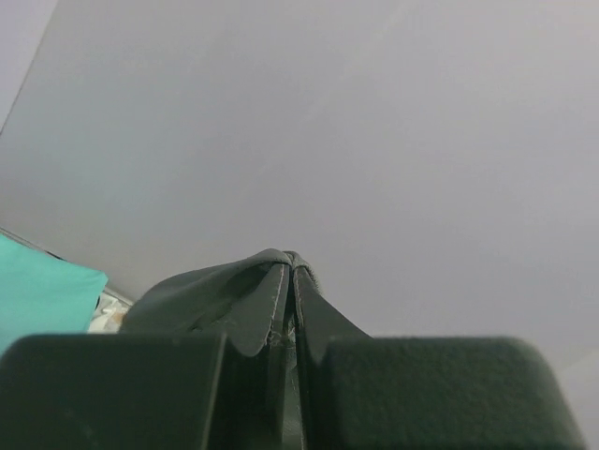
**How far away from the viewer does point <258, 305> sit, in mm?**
98 mm

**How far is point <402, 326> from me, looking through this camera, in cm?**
80 cm

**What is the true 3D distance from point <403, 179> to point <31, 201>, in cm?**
68 cm

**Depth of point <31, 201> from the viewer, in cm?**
67 cm

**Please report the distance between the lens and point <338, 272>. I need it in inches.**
29 in

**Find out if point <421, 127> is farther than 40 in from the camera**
No

